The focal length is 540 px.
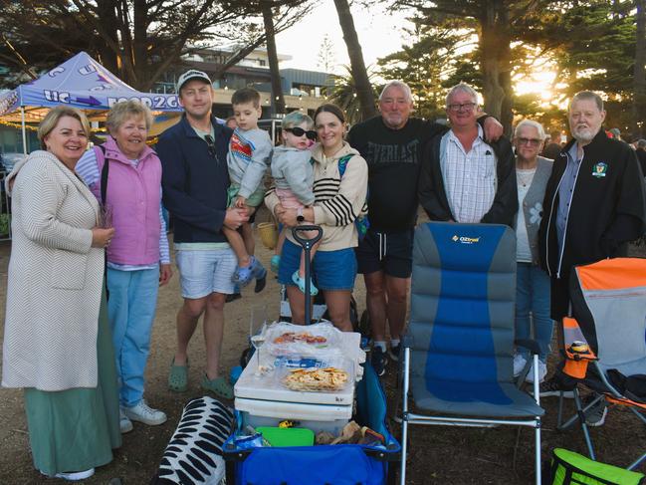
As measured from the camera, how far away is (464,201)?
3693 mm

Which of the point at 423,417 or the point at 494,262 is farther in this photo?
the point at 494,262

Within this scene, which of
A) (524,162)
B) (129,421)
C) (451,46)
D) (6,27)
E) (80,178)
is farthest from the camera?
(451,46)

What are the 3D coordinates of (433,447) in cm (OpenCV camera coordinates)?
(64, 118, 309)

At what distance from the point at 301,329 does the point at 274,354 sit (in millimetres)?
292

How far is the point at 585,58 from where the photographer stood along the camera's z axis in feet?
76.4

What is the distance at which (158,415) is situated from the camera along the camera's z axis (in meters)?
3.26

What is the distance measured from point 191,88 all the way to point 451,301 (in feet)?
6.71

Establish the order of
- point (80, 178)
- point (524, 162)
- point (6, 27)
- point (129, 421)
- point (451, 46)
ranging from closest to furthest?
point (80, 178), point (129, 421), point (524, 162), point (6, 27), point (451, 46)

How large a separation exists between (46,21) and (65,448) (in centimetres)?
1494

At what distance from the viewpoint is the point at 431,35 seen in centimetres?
2098

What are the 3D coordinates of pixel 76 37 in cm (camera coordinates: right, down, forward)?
(-703, -584, 1527)

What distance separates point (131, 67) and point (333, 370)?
1477cm

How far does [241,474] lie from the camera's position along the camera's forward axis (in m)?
2.15

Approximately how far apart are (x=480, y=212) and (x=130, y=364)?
2.45 meters

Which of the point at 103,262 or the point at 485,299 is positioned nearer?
the point at 103,262

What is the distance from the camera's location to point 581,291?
3.23 meters

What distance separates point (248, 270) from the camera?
340cm

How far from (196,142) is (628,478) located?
2823 mm

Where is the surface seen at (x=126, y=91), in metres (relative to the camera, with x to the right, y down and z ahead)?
(-3.51, -2.71, 9.59)

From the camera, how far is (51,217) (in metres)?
2.39

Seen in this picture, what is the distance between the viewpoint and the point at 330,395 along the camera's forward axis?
2287 millimetres
